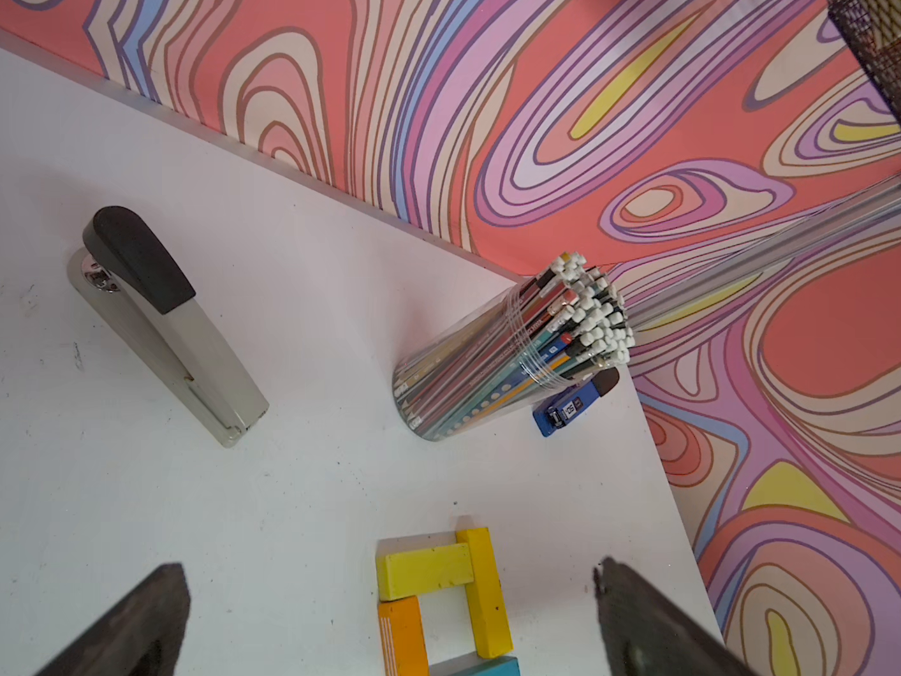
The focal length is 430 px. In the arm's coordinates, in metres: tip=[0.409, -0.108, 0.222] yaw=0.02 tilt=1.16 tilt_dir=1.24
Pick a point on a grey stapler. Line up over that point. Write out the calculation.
Grey stapler: pixel (171, 328)
Where the gripper would land: (159, 620)
Offset right in the image ≈ -0.041 m (measured in the arm's xy plane; from this camera angle, the point appears right of the landing spot)
Offset up in the image ≈ 0.135 m
Image right, in the arm's axes = (cos(yaw), sin(yaw)) = (cos(0.02), sin(0.02)) = (1.000, 0.020)
Image up, in the arm's axes = (-sin(yaw), cos(yaw)) = (-0.020, 1.000)
Move = offset right × image right + offset up × image up = -0.041 × (1.000, 0.020) + 0.135 × (-0.020, 1.000) = (-0.044, 0.134) m
Target = tip + move = (0.409, -0.108) + (-0.044, 0.134) = (0.365, 0.026) m
Length of the move = √((-0.044)² + 0.134²) = 0.141 m
Already lined up (within 0.02 m)? 0.141 ≥ 0.02, so no
